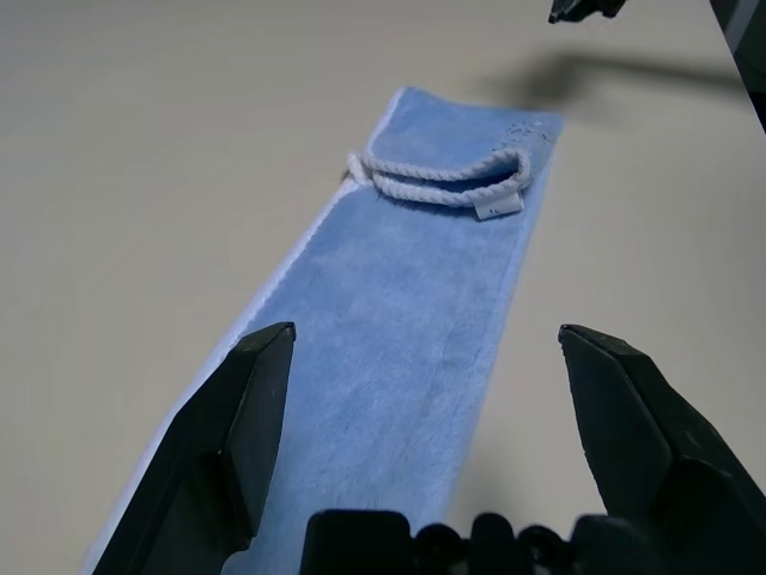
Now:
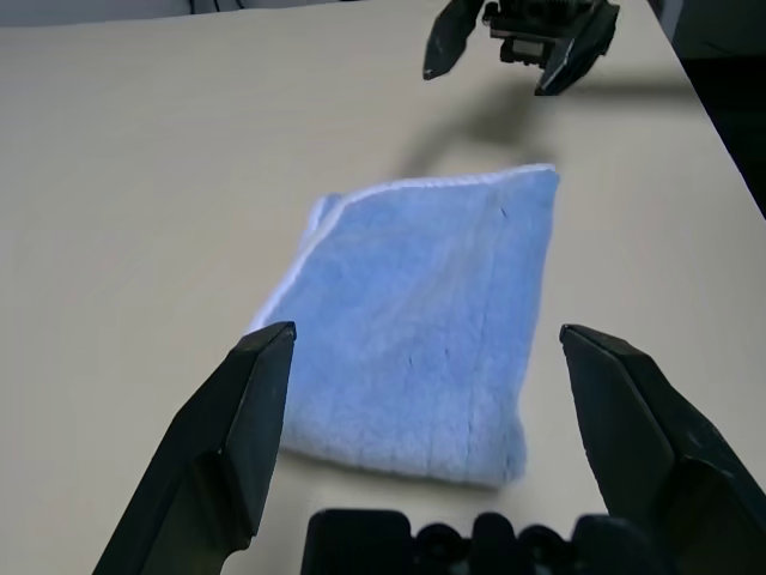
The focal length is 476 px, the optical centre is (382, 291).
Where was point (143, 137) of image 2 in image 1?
[212, 49]
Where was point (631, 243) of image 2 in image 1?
[713, 231]
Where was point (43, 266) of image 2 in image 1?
[100, 154]
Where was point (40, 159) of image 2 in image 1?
[106, 55]
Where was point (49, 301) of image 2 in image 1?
[104, 186]
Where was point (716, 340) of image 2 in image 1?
out of view
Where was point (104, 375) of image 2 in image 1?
[153, 264]
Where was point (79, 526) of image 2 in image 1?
[116, 399]
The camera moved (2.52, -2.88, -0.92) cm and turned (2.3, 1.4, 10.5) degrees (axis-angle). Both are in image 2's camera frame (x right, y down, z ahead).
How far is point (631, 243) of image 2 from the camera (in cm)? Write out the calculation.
Match in image 1: (713, 231)
Lens distortion: small
Without the rotation = (713, 231) rotated by (-2.3, -1.4, -10.5) degrees = (680, 194)
Disparity in x = 680 - 631 = 49 px
Pixels from centre = 680 - 382 = 298 px
Depth = (focal length · move right - pixels from centre · move ahead) / disparity = (476 · 2.52 - 298 · (-0.92)) / 49 = (1199.52 - (-274.16)) / 49 = 1473.68 / 49 = 30.1 cm
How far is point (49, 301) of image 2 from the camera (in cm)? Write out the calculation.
Match in image 1: (104, 186)
Lens distortion: small
Without the rotation = (104, 186) rotated by (-2.3, -1.4, -10.5) degrees = (77, 258)
Disparity in y = 258 - 301 = -43 px
Pixels from centre = 258 - 291 = -33 px
Depth = (focal length · move down - pixels from centre · move ahead) / disparity = (476 · (-2.88) - (-33) · (-0.92)) / (-43) = (-1370.88 - 30.36) / (-43) = -1401.24 / (-43) = 32.6 cm
